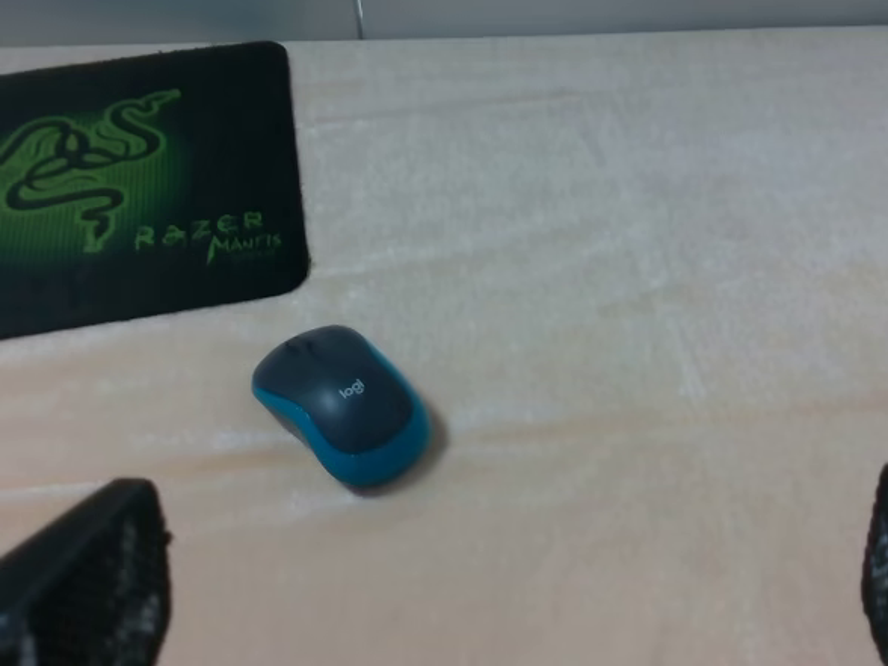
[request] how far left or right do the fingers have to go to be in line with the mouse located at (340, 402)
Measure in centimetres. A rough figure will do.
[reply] Left by 6cm
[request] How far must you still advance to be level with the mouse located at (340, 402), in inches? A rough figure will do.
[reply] 10in
